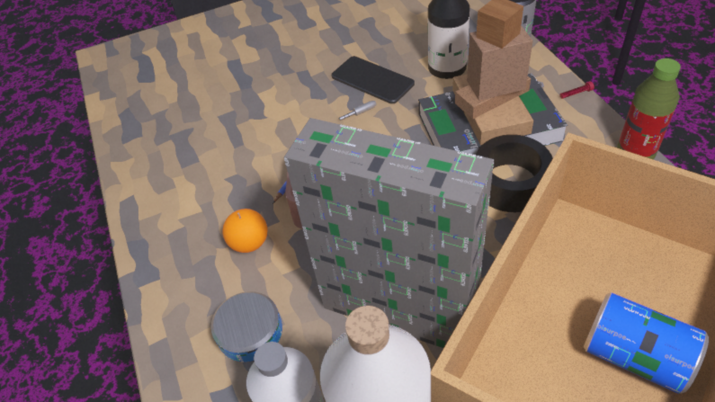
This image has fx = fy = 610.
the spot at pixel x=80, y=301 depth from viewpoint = 168.6 cm
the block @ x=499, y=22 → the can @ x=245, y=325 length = 50.8 cm
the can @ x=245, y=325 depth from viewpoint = 74.4 cm
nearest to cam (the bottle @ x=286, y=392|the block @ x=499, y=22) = The bottle
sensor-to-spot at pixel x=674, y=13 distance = 227.0 cm
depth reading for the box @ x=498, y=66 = 84.9 cm
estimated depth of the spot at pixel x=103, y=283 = 171.8 cm
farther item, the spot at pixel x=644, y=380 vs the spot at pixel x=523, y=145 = The spot at pixel x=523, y=145
